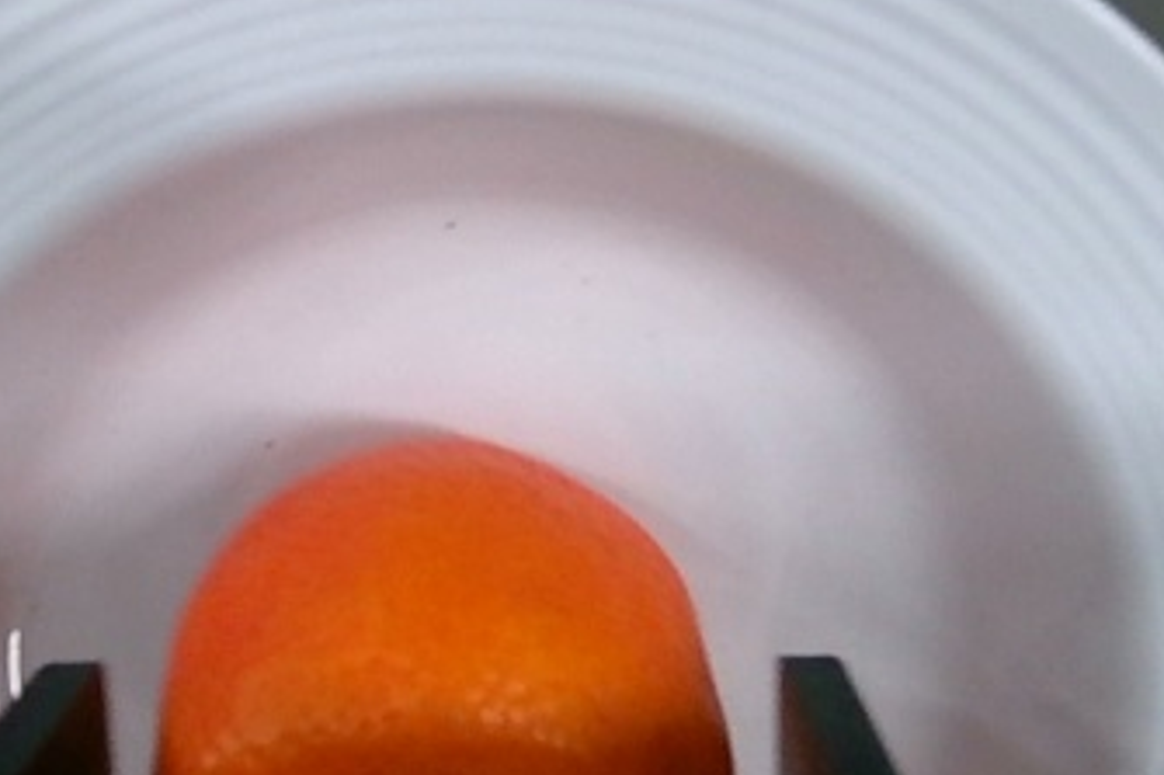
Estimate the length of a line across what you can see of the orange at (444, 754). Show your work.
True size ≈ 6.0 cm
Edges: (158, 754), (731, 754)
Size in pixels = 731 − 158 = 573 px
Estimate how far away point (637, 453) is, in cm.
17.0
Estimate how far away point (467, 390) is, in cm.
16.8
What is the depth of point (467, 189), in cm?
16.0
